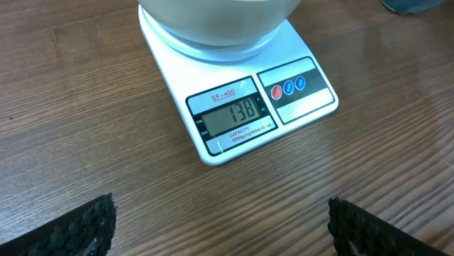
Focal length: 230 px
### Would moving the gripper 30 cm in its pointing direction leave it still before the scale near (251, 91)? (Y/N)
N

### The display — how far ahead of the fingertips along the approach axis?
Estimated 11.5 cm.

### Which way is the display from the fingertips, left or right, and how far?
It's 0.6 cm to the right.

### vertical offset, wrist-cam image, gripper line to the scale
A correction of 1.0 cm up.

